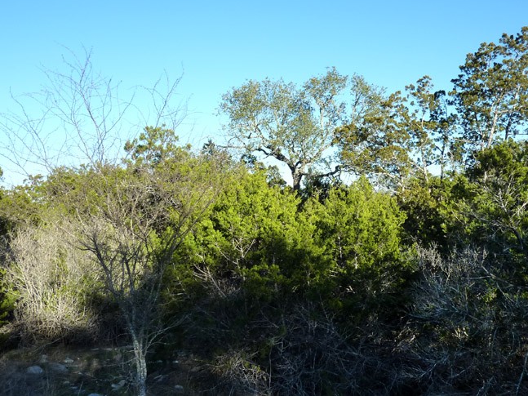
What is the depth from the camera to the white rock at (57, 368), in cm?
950.0
